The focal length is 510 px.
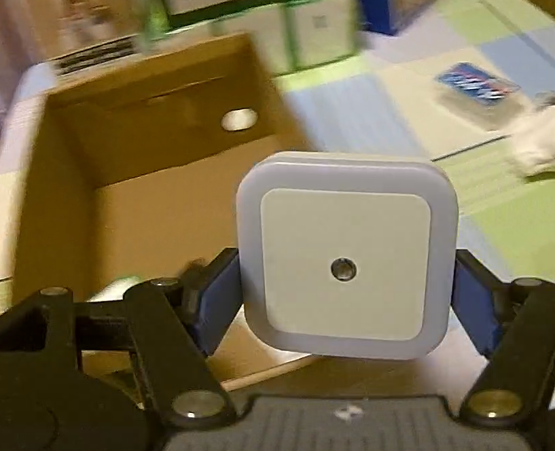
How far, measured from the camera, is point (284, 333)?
0.153m

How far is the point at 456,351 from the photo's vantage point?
34.3cm

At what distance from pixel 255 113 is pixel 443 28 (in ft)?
1.041

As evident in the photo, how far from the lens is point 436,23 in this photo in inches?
25.52

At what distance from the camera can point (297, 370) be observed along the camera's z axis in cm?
22.5

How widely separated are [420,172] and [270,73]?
29.1 cm

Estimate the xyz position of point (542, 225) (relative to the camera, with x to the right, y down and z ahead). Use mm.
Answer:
(227, 6, 397)

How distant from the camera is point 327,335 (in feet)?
0.490

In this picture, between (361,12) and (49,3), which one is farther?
(361,12)

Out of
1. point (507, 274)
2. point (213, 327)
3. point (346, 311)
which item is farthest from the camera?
point (507, 274)

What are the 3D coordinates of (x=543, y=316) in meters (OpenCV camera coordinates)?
(0.047, 0.018, 0.083)

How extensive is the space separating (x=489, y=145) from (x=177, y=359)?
18.43 inches

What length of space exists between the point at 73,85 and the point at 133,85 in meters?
0.059

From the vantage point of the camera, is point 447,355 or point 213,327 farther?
point 447,355

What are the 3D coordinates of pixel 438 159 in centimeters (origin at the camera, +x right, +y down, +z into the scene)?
(15.7, -6.2, 47.6)

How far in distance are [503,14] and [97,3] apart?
0.558m

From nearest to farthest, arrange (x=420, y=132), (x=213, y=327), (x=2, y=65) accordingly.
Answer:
(x=213, y=327)
(x=420, y=132)
(x=2, y=65)

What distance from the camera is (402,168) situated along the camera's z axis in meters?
0.130

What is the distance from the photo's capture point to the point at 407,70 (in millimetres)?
583

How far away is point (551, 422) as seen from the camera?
0.055 m

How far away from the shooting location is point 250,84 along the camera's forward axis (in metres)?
0.485

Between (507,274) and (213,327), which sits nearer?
(213,327)

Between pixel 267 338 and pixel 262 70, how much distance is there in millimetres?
328
